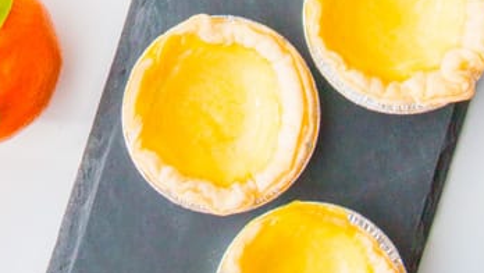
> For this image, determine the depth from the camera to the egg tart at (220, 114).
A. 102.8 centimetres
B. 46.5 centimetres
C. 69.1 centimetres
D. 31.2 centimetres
C.
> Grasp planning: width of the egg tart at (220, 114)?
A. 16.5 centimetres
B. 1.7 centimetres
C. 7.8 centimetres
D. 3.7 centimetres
C.
